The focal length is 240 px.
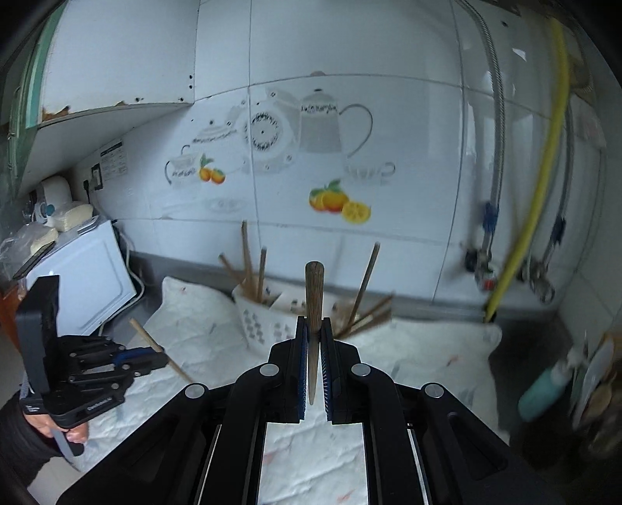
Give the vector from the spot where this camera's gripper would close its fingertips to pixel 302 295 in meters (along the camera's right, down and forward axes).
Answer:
(-0.014, 0.014, 0.263)

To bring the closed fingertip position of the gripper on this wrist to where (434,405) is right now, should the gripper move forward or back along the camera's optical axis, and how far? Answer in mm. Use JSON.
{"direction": "back", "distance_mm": 78}

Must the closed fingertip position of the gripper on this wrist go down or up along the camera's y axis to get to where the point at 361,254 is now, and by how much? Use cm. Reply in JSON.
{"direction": "up", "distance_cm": 5.4}

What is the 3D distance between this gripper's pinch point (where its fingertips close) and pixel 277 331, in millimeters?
246

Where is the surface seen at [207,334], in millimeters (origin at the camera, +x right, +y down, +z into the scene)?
(-225, 153, 475)

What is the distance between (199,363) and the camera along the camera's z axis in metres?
0.402

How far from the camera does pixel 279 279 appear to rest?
0.475 meters

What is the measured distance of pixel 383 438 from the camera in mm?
44

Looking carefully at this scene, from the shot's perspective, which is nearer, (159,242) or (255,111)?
(255,111)

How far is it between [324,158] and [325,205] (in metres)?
0.076

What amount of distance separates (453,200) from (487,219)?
6.1 cm

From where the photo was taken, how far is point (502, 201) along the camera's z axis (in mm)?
270

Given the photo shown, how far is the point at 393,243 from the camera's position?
369 mm

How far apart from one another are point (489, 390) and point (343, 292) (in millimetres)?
351

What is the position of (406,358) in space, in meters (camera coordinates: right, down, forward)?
(0.183, 0.180, 0.406)

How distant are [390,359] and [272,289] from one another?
257 mm

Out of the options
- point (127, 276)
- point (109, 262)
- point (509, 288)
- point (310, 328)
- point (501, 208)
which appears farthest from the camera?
point (127, 276)

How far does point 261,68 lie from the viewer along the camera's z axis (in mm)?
283

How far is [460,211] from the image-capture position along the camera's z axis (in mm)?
308

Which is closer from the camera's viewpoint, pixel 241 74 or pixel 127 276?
pixel 241 74

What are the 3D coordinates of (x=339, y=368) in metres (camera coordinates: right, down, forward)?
(0.010, 0.036, 0.076)

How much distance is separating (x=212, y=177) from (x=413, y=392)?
457mm

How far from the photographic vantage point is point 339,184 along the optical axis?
0.350 metres

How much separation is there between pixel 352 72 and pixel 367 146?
119 millimetres

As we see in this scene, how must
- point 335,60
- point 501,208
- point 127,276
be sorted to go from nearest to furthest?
1. point 335,60
2. point 501,208
3. point 127,276

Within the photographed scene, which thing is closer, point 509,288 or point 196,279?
point 509,288

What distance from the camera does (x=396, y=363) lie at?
1.321 feet
